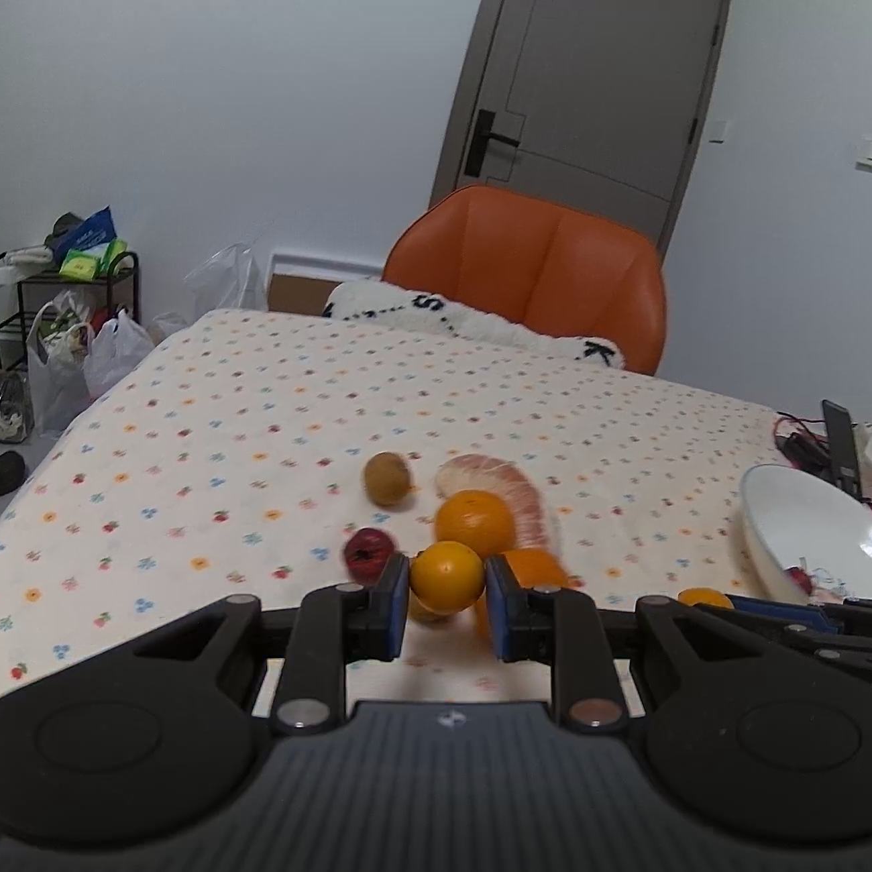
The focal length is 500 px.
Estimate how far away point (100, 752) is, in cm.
4.2
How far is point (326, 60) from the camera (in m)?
1.19
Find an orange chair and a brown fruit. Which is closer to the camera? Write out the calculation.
Orange chair: pixel (530, 289), depth ≈ 83.1 cm
Brown fruit: pixel (389, 478), depth ≈ 25.0 cm
Depths: 25.0 < 83.1
Closer: brown fruit
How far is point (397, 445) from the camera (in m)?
0.31
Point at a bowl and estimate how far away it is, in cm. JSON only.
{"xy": [811, 517], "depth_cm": 31.9}
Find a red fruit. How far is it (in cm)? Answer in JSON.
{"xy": [367, 554], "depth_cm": 20.2}
